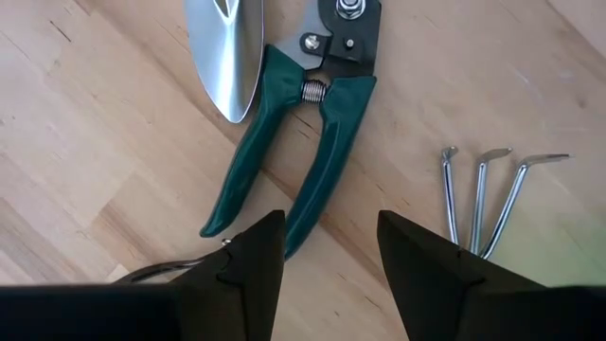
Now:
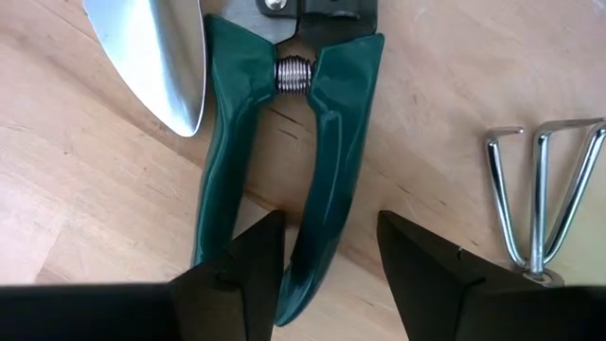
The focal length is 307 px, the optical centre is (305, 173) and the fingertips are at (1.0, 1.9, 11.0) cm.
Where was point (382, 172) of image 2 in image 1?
[365, 173]
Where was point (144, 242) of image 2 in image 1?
[184, 196]
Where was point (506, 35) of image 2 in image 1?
[462, 91]
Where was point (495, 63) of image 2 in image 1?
[453, 108]
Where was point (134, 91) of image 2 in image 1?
[208, 87]
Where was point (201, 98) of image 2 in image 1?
[251, 96]
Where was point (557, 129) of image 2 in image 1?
[493, 161]
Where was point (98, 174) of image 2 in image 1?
[166, 141]
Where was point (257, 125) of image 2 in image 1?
[281, 122]
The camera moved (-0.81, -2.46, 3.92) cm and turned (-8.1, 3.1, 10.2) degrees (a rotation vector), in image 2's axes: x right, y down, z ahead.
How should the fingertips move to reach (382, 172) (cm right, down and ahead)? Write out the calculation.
Match in image 1: (365, 173)
Lens distortion: small
Without the rotation = (365, 173) rotated by (8.1, -3.1, -10.2) degrees = (344, 120)
Parallax in y = 120 - 172 = -52 px
Pixels from centre = 120 - 173 = -53 px
Depth = (focal length × move down - pixels from centre × move ahead) / parallax = (307 × (-2.46) - (-53) × 3.92) / (-52) = (-755.22 - (-207.76)) / (-52) = -547.46 / (-52) = 10.5 cm
Right of the camera = (x - centre x) × depth / focal length = (382 - 305) × 10.5 / 307 = 2.6 cm
Down from the camera = (y - centre y) × depth / focal length = (172 - 173) × 10.5 / 307 = 0.0 cm
Offset = (right, down, depth) - fingertips = (2.6, 0.0, 10.5) - (1.0, 1.9, 11.0) = (1.6, -1.9, -0.5) cm
If I closed now, would that point be between the fingertips? no
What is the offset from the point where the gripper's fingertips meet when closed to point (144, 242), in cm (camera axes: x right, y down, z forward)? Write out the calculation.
Match in image 1: (184, 196)
Lens distortion: small
Without the rotation = (184, 196) rotated by (8.1, -3.1, -10.2) degrees = (167, 176)
Parallax in y = 176 - 242 = -66 px
Pixels from centre = 176 - 173 = 3 px
Depth = (focal length × move down - pixels from centre × move ahead) / parallax = (307 × (-2.46) - 3 × 3.92) / (-66) = (-755.22 - 11.76) / (-66) = -766.98 / (-66) = 11.6 cm
Right of the camera = (x - centre x) × depth / focal length = (144 - 305) × 11.6 / 307 = -6.1 cm
Down from the camera = (y - centre y) × depth / focal length = (242 - 173) × 11.6 / 307 = 2.6 cm
Offset = (right, down, depth) - fingertips = (-6.1, 2.6, 11.6) - (1.0, 1.9, 11.0) = (-7.1, 0.7, 0.6) cm
If I closed now, would that point be between the fingertips? no
